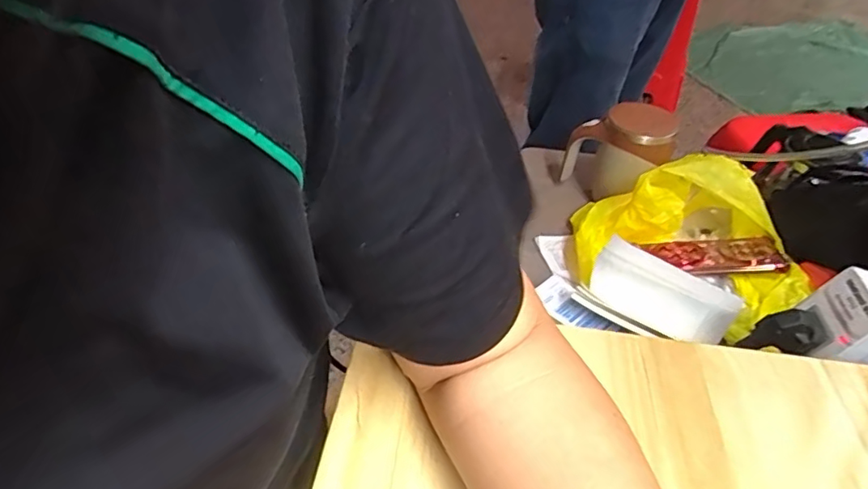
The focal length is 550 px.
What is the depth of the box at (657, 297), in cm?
54.1
